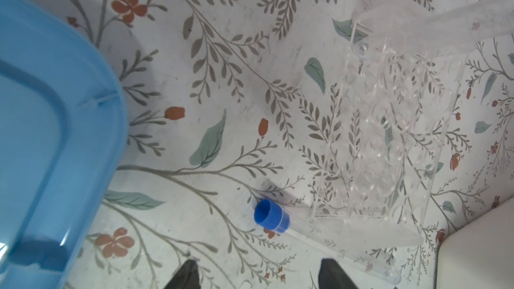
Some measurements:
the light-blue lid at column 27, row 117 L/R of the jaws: left
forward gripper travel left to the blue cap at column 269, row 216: 1.6 in
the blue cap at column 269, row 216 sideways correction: right: 0.2 in
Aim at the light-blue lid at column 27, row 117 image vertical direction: up
